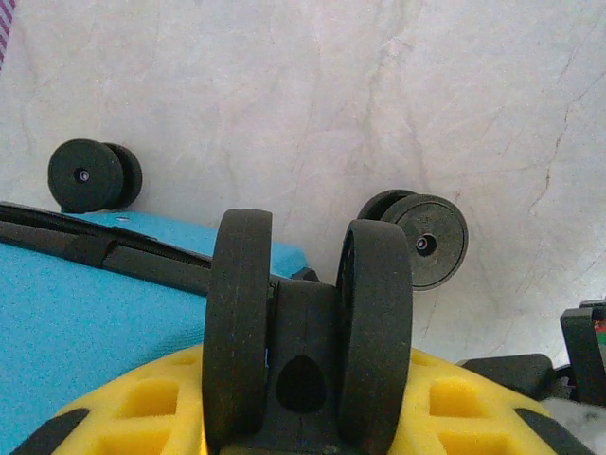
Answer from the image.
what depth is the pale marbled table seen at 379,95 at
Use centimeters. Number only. 25.8
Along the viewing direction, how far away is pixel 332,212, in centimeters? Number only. 27.7
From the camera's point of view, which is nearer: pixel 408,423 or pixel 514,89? pixel 408,423
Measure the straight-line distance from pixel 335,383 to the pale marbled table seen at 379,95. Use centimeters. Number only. 22.6
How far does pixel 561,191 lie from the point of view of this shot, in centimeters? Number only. 23.3
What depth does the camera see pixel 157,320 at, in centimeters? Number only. 13.2
